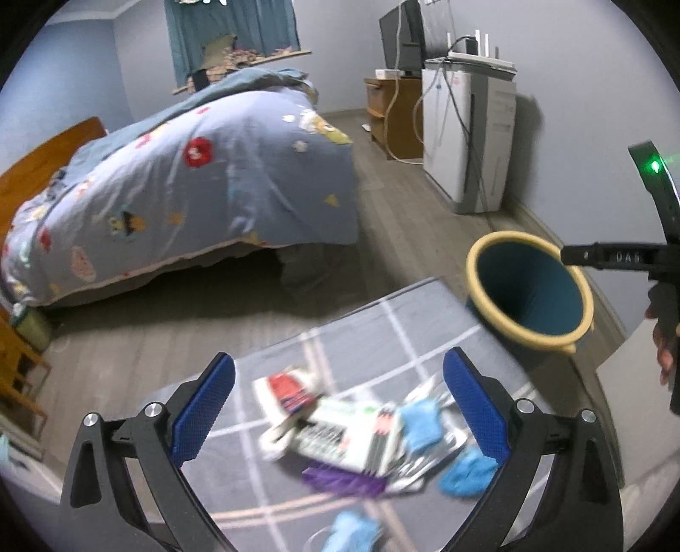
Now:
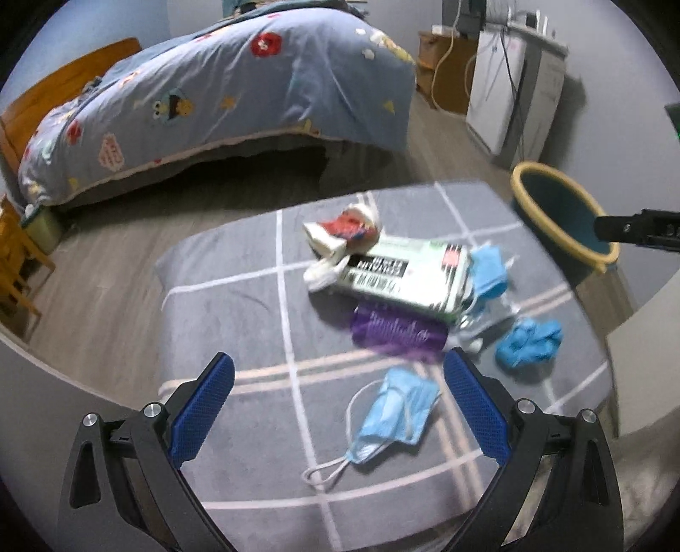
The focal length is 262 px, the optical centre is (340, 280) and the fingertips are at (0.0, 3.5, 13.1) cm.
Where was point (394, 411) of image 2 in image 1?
[342, 546]
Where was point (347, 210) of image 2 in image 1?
[288, 373]
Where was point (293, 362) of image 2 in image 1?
[266, 506]
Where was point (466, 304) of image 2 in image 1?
[399, 463]
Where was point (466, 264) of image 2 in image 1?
[398, 427]
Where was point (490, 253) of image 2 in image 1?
[424, 409]
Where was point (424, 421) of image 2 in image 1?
[369, 549]
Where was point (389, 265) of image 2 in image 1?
[330, 430]
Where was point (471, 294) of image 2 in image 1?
[405, 452]
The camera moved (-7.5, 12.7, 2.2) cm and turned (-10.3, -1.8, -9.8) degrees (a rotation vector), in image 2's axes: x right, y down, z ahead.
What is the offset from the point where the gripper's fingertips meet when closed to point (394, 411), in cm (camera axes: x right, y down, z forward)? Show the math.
Same point in image 1: (342, 546)
Lens distortion: too large to triangulate
Depth ≈ 17.7 cm
Right of the camera ≈ 4.0 cm
Down from the camera ≈ 9.8 cm
From the fingertips = (right, down, depth) - fingertips = (4.0, 9.8, 17.7) - (0.0, 3.5, 13.1) = (4.0, 6.3, 4.6) cm
Between the fingers? no
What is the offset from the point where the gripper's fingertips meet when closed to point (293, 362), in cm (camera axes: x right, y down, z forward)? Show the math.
Same point in image 1: (266, 506)
Lens distortion: too large to triangulate
Depth ≈ 23.5 cm
Right of the camera ≈ -4.5 cm
Down from the camera ≈ 7.7 cm
From the fingertips = (right, down, depth) - fingertips = (-4.5, 7.7, 23.5) - (0.0, 3.5, 13.1) = (-4.5, 4.2, 10.4) cm
Between the fingers? no
